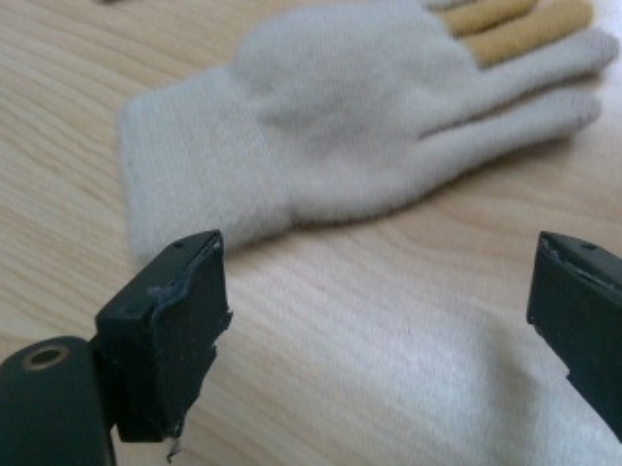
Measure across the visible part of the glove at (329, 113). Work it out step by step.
Actual size ≈ 20.0 cm
Opposite edges: (121, 162), (617, 47)
Size in pixels = √((617 - 121)² + (162 - 47)²) = 509 px
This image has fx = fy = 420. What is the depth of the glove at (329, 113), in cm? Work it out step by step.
Depth = focal length · actual size / size in pixels = 420 · 20.0 / 509 = 16.5 cm
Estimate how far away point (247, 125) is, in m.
0.16
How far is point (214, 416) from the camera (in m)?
0.12
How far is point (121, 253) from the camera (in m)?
0.14
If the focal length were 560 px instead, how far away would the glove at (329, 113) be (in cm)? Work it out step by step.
Depth = focal length · actual size / size in pixels = 560 · 20.0 / 509 = 22.0 cm
